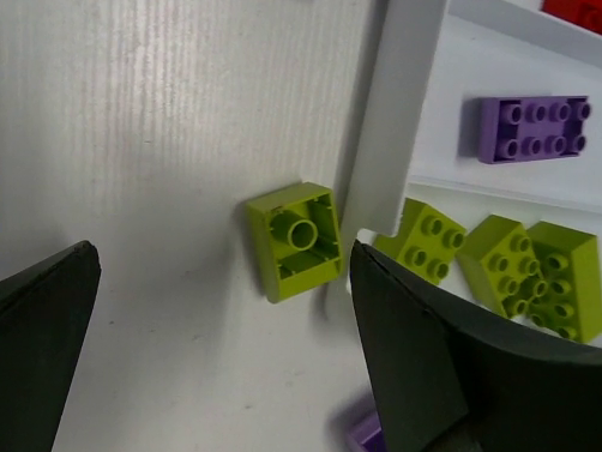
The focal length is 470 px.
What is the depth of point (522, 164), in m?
0.256
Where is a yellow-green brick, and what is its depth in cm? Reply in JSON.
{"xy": [571, 308], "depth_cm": 25.5}
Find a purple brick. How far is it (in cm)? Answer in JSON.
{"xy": [525, 128], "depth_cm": 22.6}
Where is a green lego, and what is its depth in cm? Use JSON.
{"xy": [294, 221], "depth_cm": 19.0}
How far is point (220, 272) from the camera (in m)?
0.205
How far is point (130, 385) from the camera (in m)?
0.200
